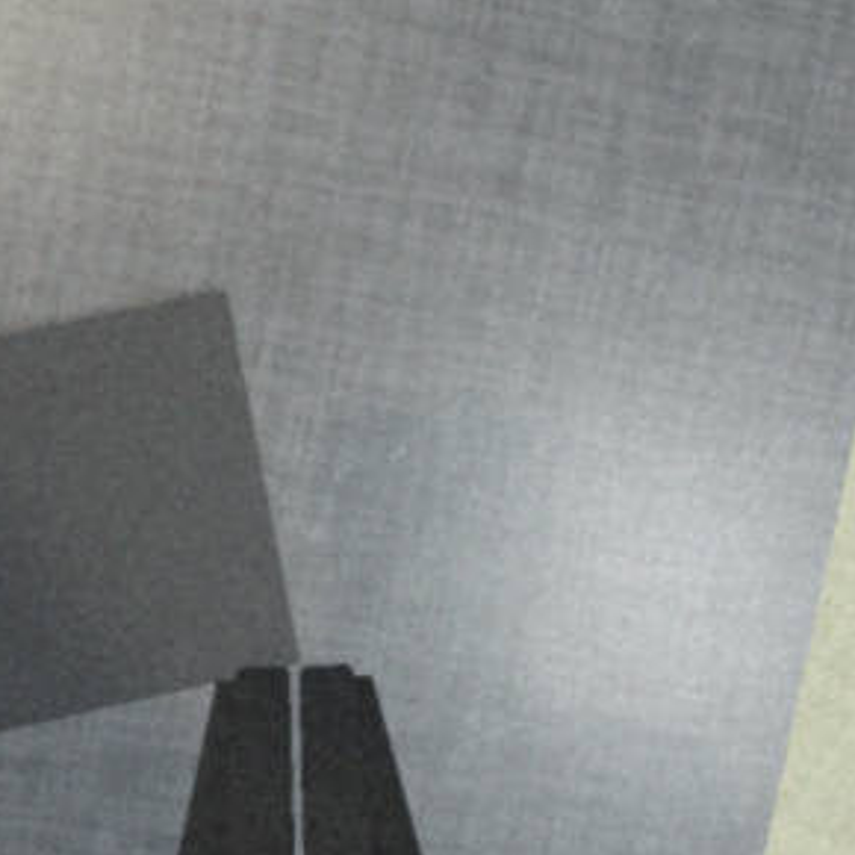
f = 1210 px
- Euclidean distance to the tile located at (69, 517) from fingertips: 128 mm.
- planar TCP move to the spot at pixel (420, 187): Right: 27 mm and up: 36 mm.
- lateral correction for the spot at pixel (302, 650): Right: 3 mm.
